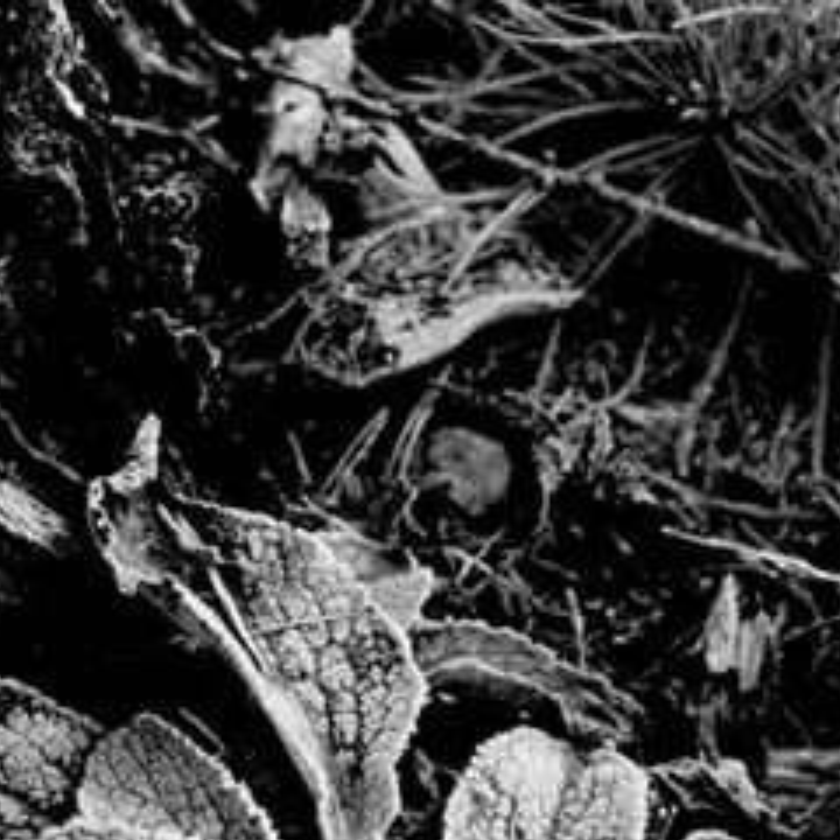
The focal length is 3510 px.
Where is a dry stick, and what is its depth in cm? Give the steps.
Position in the image: (582, 180)
Endpoints: (260, 61), (827, 278)
Apparent span = √((827 - 260)² + (278 - 61)²) = 607 px
True span ≈ 17.0 cm
Depth = focal length · true span / apparent span = 3510 · 17.0 / 607 = 98.3 cm
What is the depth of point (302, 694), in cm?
86.2
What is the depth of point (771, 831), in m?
0.89
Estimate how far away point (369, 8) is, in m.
1.00
